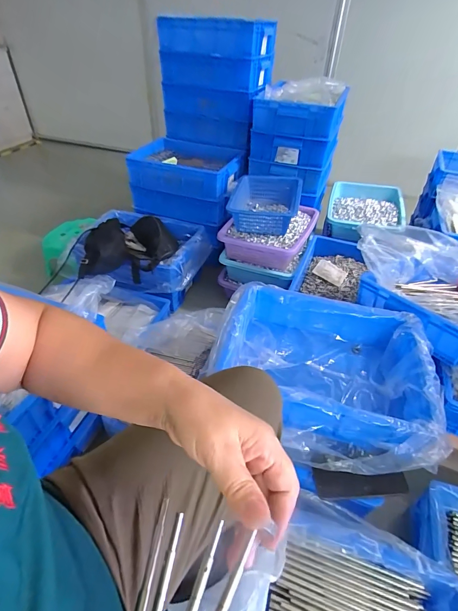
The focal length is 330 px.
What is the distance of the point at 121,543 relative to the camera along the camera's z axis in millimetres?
351

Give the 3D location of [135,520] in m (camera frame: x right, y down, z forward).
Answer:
(-0.104, 0.239, 0.368)

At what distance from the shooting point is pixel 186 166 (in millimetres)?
1281

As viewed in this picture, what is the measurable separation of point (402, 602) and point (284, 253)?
859mm

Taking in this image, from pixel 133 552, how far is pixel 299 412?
0.364m

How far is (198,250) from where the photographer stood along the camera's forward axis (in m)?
1.240

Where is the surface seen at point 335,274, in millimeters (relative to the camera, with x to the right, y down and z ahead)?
(385, -113, 1199)

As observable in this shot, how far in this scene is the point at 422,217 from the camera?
4.468ft

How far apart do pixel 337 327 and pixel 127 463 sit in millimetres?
614

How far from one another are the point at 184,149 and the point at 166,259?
0.702 meters

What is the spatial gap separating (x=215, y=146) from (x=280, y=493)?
4.952 feet

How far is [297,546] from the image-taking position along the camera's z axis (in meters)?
0.565

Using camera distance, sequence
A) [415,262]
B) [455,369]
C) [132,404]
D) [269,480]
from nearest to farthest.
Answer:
[269,480] → [132,404] → [455,369] → [415,262]

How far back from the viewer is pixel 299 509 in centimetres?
58.5

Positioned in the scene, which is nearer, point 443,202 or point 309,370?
point 309,370

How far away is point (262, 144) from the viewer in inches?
50.76

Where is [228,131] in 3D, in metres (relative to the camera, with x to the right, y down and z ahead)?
(-0.004, -0.758, 1.434)

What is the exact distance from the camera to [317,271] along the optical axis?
1.196m

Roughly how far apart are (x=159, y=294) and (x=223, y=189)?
47.8 cm

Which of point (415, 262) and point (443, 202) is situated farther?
point (443, 202)

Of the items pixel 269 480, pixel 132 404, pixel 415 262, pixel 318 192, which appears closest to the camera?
pixel 269 480

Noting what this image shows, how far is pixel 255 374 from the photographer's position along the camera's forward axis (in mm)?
503
